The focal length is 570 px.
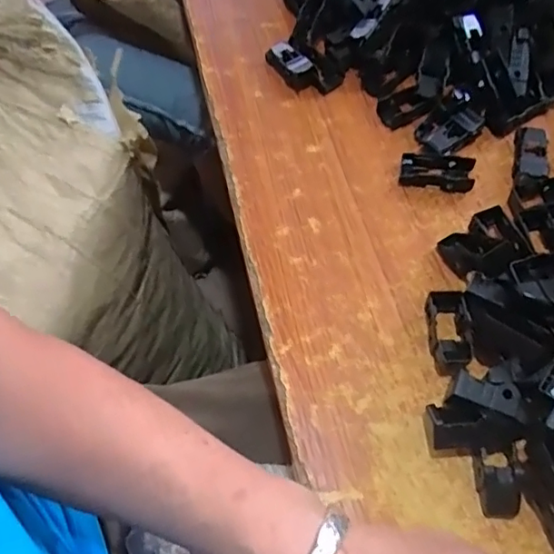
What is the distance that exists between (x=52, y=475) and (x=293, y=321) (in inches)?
6.68

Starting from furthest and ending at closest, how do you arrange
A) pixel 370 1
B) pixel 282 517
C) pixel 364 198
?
pixel 370 1
pixel 364 198
pixel 282 517

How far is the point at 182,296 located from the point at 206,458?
1.450ft

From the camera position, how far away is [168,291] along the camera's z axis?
2.171 feet

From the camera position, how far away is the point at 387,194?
43.0 cm

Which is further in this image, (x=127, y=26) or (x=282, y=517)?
(x=127, y=26)

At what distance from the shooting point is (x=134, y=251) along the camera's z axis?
0.57 metres

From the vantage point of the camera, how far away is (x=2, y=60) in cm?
50.6

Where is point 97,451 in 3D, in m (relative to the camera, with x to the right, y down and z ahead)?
(-0.084, 0.081, 0.265)

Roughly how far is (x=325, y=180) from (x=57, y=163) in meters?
0.24

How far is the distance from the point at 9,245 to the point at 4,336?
0.19 meters

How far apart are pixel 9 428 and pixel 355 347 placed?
202mm

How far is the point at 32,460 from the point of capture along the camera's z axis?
268 mm

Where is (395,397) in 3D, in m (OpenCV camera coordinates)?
(0.072, 0.073, 0.346)

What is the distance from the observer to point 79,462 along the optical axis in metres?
0.27

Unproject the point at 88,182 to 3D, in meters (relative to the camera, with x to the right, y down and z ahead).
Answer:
(-0.168, -0.084, 0.507)

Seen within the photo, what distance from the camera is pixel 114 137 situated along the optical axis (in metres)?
0.53

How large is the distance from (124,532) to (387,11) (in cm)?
44.7

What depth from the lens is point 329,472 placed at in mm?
321

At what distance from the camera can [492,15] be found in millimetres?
457

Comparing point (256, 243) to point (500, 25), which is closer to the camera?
point (256, 243)

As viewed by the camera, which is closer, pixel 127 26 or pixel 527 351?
pixel 527 351

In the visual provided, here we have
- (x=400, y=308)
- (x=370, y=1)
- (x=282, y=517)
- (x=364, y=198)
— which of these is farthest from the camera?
(x=370, y=1)
